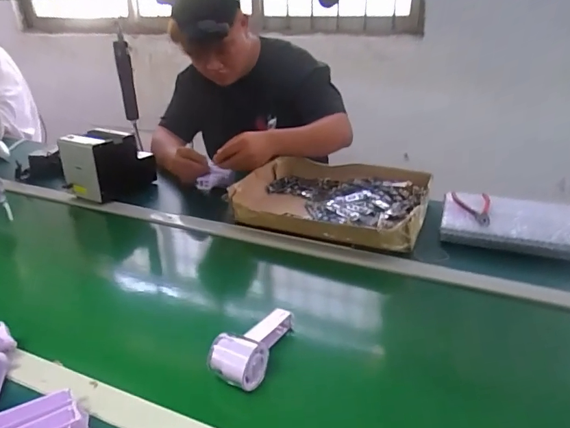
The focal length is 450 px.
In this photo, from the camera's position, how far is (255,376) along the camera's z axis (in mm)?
545

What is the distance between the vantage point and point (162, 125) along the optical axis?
136.8 centimetres

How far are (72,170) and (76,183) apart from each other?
0.032m

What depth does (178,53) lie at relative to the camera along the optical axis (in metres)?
2.329

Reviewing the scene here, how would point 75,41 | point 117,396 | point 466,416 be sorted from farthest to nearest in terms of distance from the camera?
point 75,41 → point 466,416 → point 117,396

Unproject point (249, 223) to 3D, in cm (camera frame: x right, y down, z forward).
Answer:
(-7.4, 2.0, 93.5)

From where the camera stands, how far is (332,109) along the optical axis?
1.262 metres

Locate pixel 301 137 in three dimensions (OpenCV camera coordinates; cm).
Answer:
(4.2, -19.3, 111.9)

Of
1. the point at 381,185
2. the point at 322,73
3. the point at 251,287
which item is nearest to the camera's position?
the point at 381,185

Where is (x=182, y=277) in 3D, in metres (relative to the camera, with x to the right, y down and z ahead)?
(-0.581, 0.358, 2.525)

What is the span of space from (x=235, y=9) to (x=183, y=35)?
0.504ft

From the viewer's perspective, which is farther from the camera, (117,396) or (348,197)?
(348,197)

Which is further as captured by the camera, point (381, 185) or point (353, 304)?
point (353, 304)

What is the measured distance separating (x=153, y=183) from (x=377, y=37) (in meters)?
1.433

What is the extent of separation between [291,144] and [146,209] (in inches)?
15.35

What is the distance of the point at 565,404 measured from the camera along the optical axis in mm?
771

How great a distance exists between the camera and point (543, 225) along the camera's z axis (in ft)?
2.776

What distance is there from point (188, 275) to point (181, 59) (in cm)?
118.1

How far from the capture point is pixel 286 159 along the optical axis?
1115 mm

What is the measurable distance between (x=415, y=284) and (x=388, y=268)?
0.054 m

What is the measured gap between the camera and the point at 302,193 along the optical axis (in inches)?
42.41

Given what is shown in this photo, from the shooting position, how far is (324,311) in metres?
2.226

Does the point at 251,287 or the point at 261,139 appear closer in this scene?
the point at 261,139
